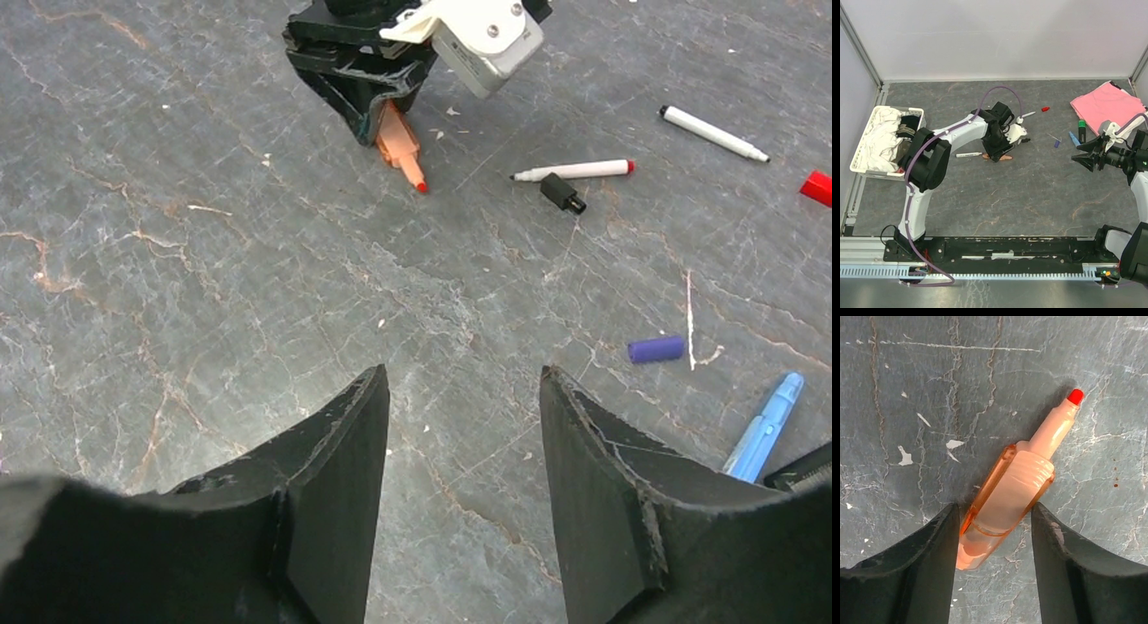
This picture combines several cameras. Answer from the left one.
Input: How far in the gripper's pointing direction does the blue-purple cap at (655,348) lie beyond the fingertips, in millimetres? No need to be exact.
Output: 107 mm
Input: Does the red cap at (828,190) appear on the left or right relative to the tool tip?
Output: right
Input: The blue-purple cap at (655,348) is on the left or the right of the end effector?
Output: right
